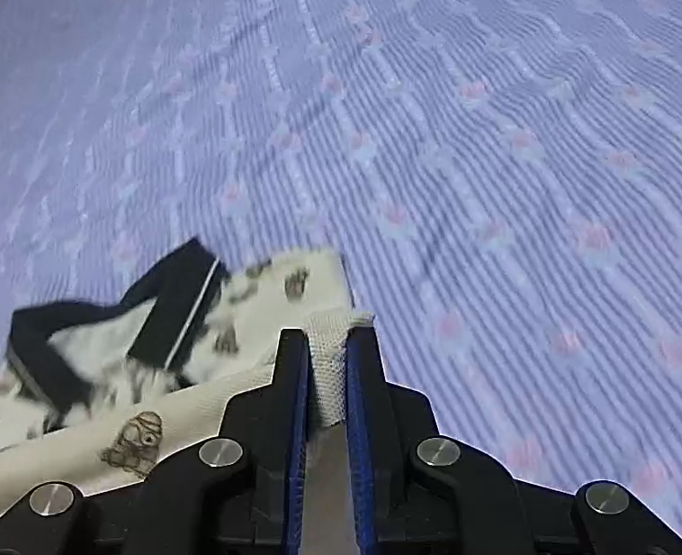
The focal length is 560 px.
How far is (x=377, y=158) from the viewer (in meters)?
0.393

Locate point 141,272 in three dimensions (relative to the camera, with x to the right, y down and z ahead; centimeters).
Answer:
(-14.8, -0.1, 39.7)

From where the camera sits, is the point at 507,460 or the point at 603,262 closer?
the point at 507,460

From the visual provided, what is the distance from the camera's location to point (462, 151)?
36.9 centimetres

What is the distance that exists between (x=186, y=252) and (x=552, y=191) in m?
0.244

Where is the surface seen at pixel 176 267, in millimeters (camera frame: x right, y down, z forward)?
(-111, -5, 366)

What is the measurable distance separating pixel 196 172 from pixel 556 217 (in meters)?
0.291

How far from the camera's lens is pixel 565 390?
260 millimetres

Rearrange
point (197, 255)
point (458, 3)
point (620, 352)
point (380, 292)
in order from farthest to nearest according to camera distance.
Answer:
point (458, 3) → point (197, 255) → point (380, 292) → point (620, 352)

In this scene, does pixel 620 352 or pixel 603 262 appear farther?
pixel 603 262

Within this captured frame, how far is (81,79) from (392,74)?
49.6 centimetres

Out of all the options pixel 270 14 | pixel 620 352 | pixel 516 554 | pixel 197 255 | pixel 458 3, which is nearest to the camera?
pixel 516 554

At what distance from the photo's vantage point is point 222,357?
1.065 feet

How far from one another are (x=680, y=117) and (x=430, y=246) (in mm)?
199

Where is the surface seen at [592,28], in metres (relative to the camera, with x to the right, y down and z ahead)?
(0.218, -0.204, 0.404)

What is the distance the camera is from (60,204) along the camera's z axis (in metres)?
0.489

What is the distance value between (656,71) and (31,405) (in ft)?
1.687

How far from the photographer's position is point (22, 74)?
0.841m

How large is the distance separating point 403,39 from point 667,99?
0.248 metres

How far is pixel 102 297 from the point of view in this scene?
0.396 metres

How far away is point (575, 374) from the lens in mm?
262

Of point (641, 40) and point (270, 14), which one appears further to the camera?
point (270, 14)

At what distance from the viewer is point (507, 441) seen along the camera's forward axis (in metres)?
0.257
